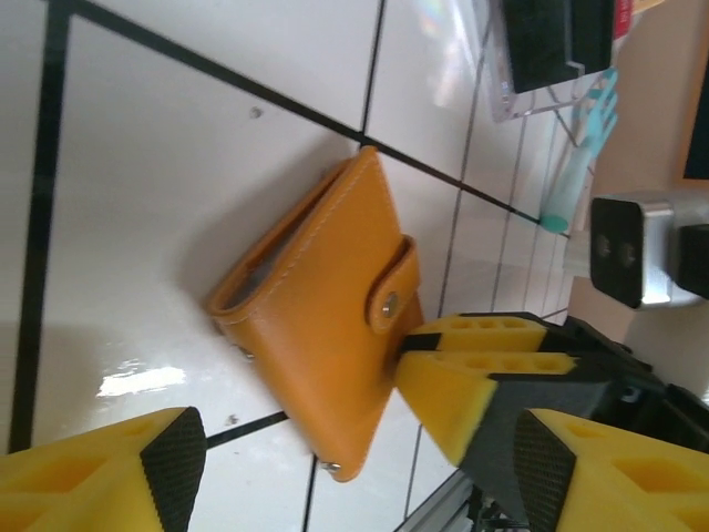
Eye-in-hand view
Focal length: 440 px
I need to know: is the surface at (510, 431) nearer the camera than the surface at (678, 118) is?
yes
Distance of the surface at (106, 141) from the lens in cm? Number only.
8.9
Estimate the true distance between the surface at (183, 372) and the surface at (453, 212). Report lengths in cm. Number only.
17.1
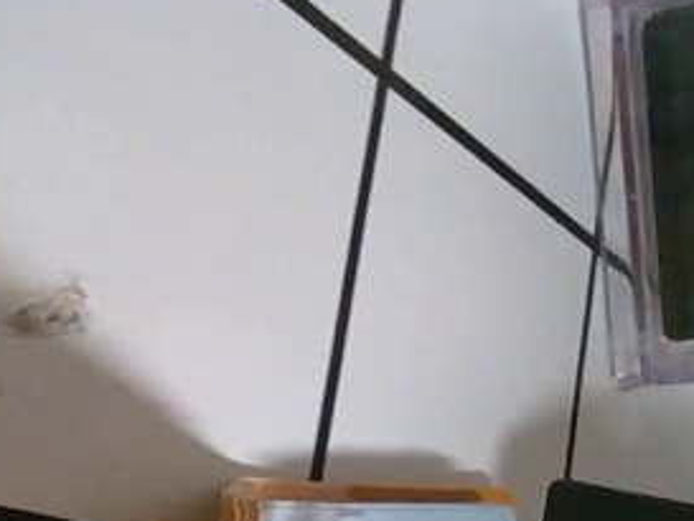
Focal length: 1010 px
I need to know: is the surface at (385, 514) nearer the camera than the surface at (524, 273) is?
yes
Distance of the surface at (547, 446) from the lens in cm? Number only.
25.4
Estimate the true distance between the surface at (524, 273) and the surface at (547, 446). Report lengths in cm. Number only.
4.3
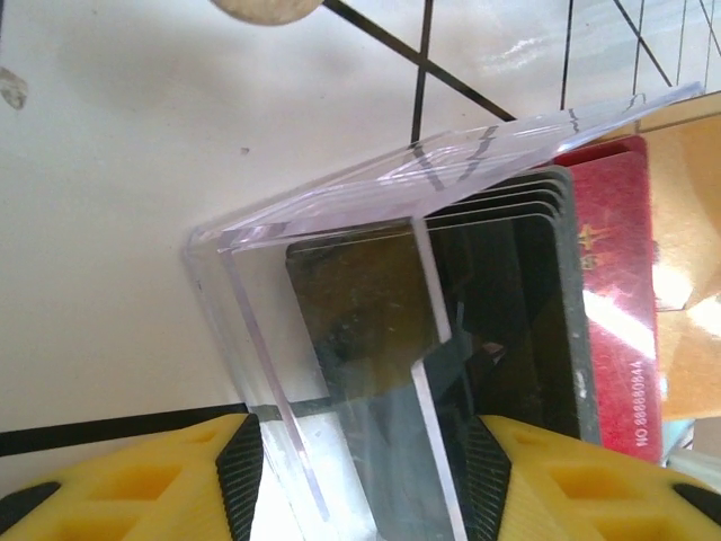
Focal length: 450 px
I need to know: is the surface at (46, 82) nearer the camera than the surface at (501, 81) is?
yes
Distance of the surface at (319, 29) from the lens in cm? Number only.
10.8
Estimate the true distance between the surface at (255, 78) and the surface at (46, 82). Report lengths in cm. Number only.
4.0
